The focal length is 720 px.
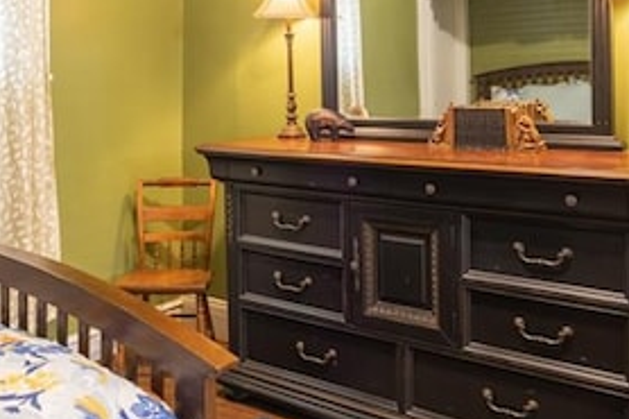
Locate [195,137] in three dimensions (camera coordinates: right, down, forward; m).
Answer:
(-0.59, -0.36, 3.51)

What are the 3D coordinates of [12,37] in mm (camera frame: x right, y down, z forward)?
(-1169, -663, 2638)

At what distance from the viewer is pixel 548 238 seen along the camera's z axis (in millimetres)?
2051

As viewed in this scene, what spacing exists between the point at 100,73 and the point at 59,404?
7.09 feet

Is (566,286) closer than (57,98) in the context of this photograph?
Yes

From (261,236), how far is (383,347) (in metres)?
0.58

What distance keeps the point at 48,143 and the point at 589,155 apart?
1.98m

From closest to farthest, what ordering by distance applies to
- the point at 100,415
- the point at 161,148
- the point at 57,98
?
the point at 100,415
the point at 57,98
the point at 161,148

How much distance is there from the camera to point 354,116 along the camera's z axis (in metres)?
2.91

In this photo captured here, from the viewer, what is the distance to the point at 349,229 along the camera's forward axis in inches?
94.2

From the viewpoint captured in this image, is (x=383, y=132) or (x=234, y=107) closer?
(x=383, y=132)

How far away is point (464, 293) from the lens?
2197mm

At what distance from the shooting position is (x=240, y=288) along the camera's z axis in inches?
107

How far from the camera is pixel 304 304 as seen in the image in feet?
8.37

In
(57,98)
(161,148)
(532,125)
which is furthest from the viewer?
(161,148)

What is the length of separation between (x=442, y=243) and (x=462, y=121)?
49 centimetres

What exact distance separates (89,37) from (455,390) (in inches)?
80.9

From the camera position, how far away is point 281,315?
8.56ft

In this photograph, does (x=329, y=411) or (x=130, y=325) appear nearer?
(x=130, y=325)

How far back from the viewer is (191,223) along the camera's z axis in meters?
3.50

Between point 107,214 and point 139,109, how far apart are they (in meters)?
0.51

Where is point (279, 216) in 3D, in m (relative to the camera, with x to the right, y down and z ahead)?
(-0.13, 0.02, 2.56)

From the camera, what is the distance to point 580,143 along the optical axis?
242cm
